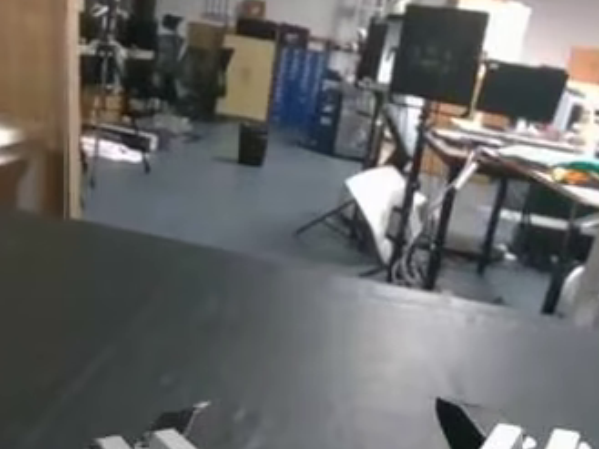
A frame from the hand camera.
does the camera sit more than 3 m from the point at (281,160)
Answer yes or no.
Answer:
yes
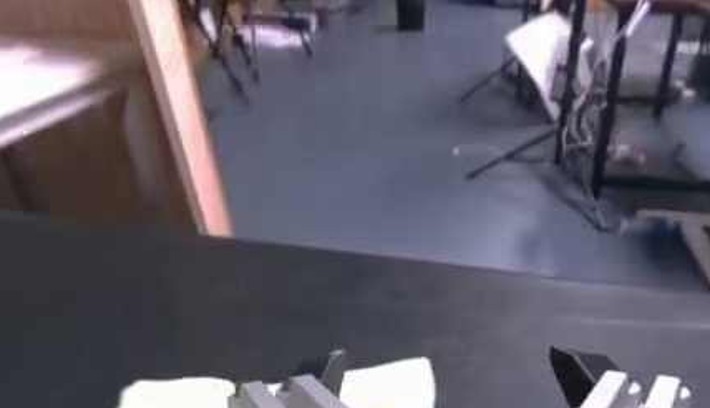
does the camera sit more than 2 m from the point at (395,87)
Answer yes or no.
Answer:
yes
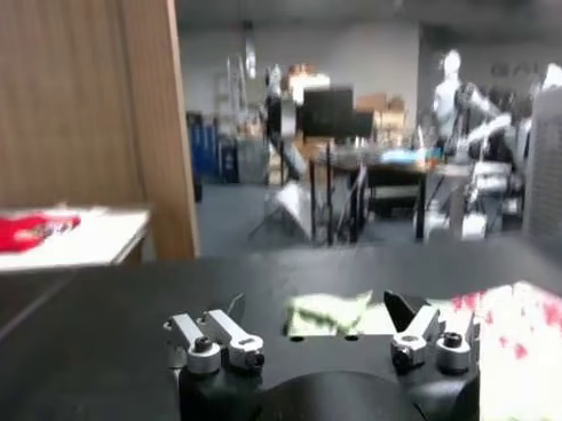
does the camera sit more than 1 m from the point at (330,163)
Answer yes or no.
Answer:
yes
